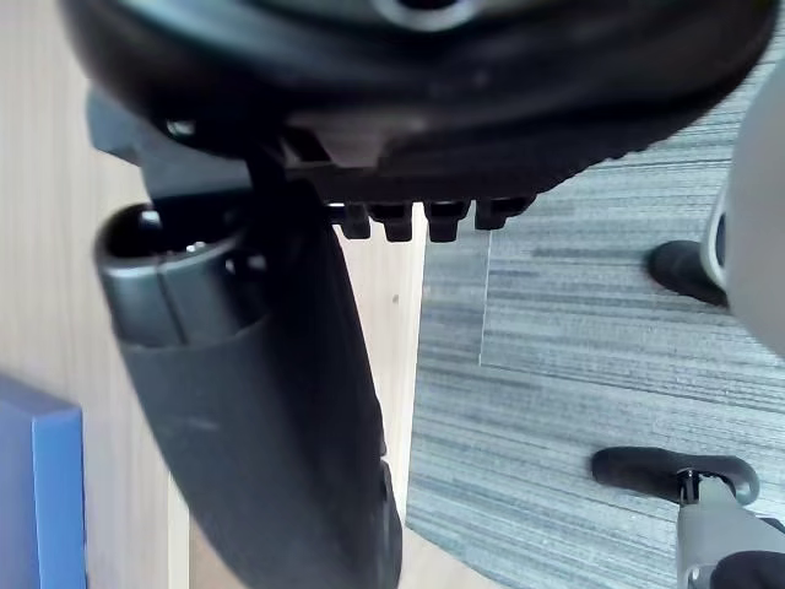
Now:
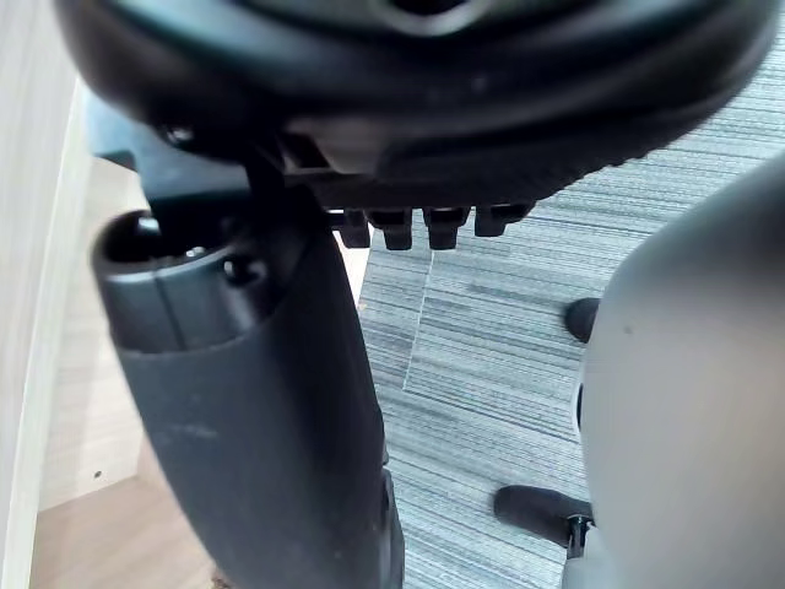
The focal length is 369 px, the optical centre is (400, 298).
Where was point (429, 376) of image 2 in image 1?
[505, 347]
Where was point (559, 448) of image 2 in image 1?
[657, 403]
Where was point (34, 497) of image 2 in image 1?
hidden
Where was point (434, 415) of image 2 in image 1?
[515, 385]
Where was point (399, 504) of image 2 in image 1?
[492, 476]
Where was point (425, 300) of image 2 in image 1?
[489, 272]
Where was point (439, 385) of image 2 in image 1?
[516, 356]
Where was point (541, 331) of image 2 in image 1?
[621, 285]
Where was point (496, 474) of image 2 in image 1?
[589, 437]
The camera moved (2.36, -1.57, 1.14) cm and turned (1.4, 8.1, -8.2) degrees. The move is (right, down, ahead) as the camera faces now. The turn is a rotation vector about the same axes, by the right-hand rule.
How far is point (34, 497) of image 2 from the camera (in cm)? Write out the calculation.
Same point in image 1: hidden, so can't triangulate
Depth ≈ 24.2 cm
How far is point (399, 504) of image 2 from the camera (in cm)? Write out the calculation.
Same point in image 1: (492, 476)
Lens distortion: small
Without the rotation = (492, 476) rotated by (-1.4, -8.1, 8.2) degrees = (413, 491)
Disparity in x = 413 − 399 = 14 px
Pixels from centre = 413 − 400 = 13 px
Depth = (focal length × move right − pixels from centre × move ahead) / disparity = (369 × 2.36 − 13 × 1.14) / 14 = (870.84 − 14.82) / 14 = 856.02 / 14 = 61.1 cm
